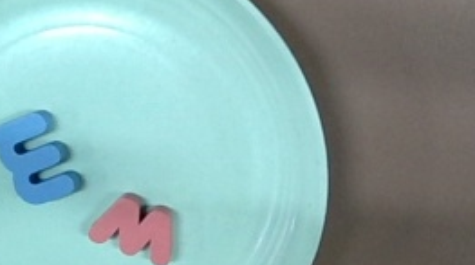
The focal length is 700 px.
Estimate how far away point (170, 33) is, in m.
0.287
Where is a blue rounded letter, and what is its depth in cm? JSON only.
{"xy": [37, 159], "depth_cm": 29.0}
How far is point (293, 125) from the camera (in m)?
0.287
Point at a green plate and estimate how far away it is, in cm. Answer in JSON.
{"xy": [251, 38], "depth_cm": 27.7}
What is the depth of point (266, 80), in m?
0.287
